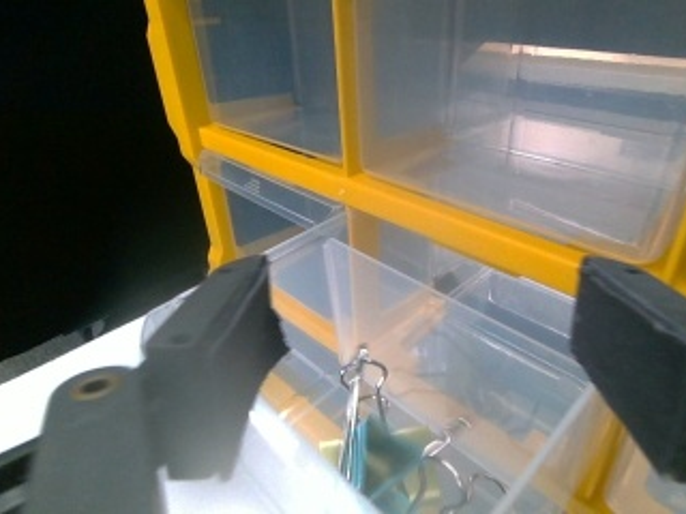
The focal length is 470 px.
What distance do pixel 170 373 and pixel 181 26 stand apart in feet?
0.763

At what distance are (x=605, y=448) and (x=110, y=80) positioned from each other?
1146 mm

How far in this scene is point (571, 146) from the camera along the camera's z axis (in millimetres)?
129

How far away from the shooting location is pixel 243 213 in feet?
0.953

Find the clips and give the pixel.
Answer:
[382, 455]

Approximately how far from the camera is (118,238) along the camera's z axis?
3.841 feet

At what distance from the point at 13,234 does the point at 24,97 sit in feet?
0.927

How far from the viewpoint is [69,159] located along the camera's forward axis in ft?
3.405

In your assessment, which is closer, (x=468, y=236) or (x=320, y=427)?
(x=468, y=236)

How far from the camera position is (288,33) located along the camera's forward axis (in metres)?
0.205

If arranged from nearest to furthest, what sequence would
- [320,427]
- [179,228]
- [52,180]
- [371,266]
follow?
[371,266]
[320,427]
[52,180]
[179,228]

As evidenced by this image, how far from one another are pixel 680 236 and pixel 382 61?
11.1 centimetres

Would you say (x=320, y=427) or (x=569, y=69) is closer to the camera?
(x=569, y=69)

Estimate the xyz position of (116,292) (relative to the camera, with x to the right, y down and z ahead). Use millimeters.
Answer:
(-570, 90, 1228)

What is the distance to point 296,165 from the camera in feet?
0.722

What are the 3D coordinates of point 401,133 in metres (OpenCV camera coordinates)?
(0.022, -0.046, 0.174)

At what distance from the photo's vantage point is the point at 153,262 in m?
1.255

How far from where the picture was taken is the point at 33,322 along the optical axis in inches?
44.45
